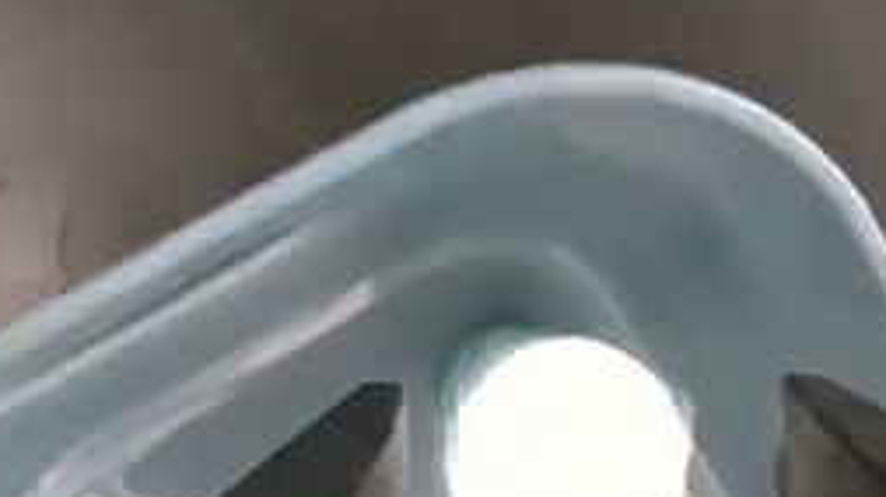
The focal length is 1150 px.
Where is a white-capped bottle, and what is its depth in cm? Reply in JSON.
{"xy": [562, 453], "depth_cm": 13.1}
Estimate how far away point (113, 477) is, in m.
0.184
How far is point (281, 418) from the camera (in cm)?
18.7
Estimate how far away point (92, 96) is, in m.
0.187
